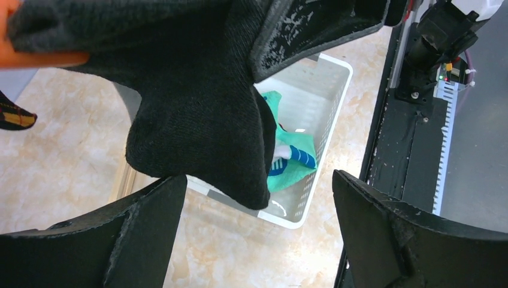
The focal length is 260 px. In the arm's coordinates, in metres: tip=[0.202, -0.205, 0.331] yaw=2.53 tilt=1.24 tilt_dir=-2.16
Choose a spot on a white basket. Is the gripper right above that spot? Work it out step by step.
White basket: at (311, 84)
Spot straight below the gripper: (258, 177)
Gap right in the picture ≈ 0.089 m
Gap up in the picture ≈ 0.263 m
Picture right, in the arm's axes = (cos(yaw), sin(yaw)) = (cos(2.53), sin(2.53)) = (-0.819, 0.574)
Picture up, in the arm's axes = (-sin(yaw), cos(yaw)) = (-0.574, -0.819)
Move = gap right * picture right + gap up * picture up = 0.089 * (-0.819, 0.574) + 0.263 * (-0.574, -0.819) = (-0.224, -0.164) m
New position = tip + move = (0.202, -0.205) + (-0.224, -0.164) = (-0.022, -0.369) m
Distance to move = sqrt((-0.224)^2 + (-0.164)^2) = 0.278 m
Lined up (within 0.02 m)? 0.278 >= 0.02, so no
